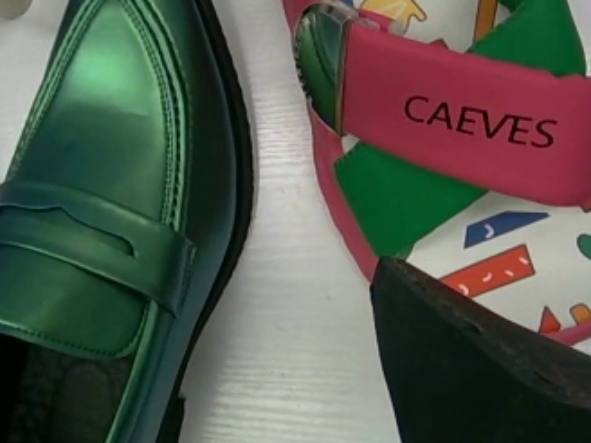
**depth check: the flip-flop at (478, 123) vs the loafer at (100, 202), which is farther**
the loafer

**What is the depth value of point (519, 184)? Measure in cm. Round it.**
24 cm

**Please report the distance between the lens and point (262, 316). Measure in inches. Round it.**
13 in

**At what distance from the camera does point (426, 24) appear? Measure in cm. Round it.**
29 cm

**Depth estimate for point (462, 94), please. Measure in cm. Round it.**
23 cm

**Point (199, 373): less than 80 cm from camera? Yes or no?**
yes

